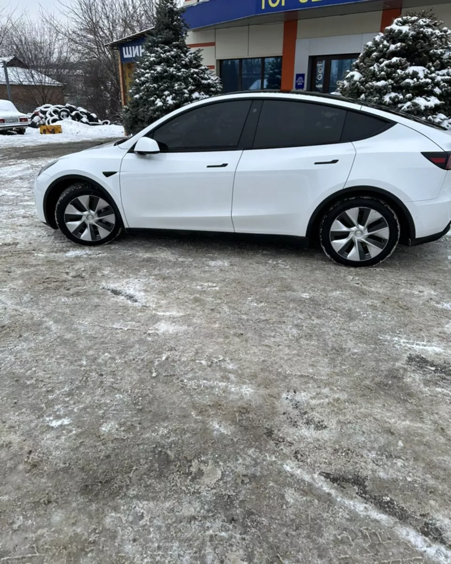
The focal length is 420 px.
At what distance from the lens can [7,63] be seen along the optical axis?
31.2 metres

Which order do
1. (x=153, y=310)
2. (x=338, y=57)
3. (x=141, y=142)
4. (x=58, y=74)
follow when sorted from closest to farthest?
(x=153, y=310) < (x=141, y=142) < (x=338, y=57) < (x=58, y=74)

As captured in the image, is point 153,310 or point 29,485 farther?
point 153,310

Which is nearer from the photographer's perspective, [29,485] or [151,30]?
[29,485]

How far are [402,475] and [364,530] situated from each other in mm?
388

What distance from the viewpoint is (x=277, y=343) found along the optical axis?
309 cm

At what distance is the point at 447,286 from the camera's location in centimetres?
399

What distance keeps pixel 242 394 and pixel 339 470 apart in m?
0.72

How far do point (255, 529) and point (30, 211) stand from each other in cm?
591

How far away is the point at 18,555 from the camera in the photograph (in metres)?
1.70

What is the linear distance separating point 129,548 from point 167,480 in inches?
13.7

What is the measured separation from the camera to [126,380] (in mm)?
2691

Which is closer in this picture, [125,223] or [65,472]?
[65,472]

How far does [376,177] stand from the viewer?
3998 millimetres

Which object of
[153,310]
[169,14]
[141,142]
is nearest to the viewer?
[153,310]

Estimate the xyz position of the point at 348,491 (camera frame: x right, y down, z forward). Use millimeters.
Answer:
(574, 977, 1970)

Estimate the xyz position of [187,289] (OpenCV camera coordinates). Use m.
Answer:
(-0.35, 0.07, 3.95)

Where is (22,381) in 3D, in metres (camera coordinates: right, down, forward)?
(-1.29, 0.63, 2.69)

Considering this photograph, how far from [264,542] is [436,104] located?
7156 millimetres

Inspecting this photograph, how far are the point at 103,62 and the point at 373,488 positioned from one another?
104 feet

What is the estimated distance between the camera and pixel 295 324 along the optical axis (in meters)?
3.35

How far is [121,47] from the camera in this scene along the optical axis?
751 inches

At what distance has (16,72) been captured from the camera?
108 feet
